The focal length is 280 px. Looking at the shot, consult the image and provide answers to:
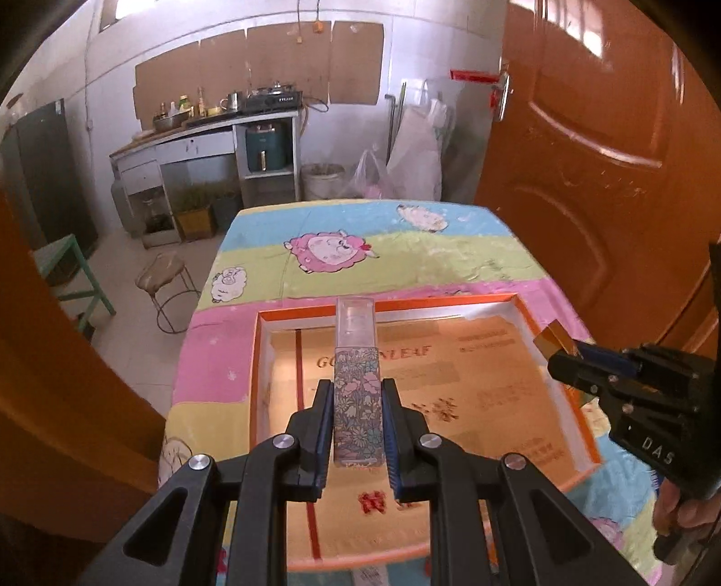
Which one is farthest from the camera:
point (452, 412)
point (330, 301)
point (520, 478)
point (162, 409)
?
point (162, 409)

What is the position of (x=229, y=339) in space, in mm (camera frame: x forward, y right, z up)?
(273, -141, -48)

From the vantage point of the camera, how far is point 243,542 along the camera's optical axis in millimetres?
34

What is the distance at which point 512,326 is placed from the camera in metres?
0.301

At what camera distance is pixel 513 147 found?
0.718 meters

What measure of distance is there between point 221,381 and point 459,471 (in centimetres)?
24.2

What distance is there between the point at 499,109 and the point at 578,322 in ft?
2.620

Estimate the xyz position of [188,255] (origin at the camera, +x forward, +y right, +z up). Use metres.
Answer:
(1.465, -1.044, 0.250)

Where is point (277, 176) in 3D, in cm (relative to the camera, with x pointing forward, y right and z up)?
(150.4, -49.0, 70.0)

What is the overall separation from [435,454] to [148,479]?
24.3 centimetres

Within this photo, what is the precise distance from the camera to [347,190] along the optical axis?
126.8cm

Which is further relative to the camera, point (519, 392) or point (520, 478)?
point (519, 392)

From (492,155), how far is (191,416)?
1.081 metres

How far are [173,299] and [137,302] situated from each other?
268mm

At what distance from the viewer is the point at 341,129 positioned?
1.664 m

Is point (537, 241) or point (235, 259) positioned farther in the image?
point (537, 241)

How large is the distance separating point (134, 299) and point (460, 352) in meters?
1.657

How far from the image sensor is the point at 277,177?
4.972 ft

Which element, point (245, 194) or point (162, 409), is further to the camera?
point (245, 194)

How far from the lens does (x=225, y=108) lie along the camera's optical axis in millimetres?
1395

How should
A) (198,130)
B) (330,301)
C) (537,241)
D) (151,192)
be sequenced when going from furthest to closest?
(151,192)
(198,130)
(537,241)
(330,301)

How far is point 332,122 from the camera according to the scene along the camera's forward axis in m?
1.621

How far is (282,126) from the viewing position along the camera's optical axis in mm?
1321
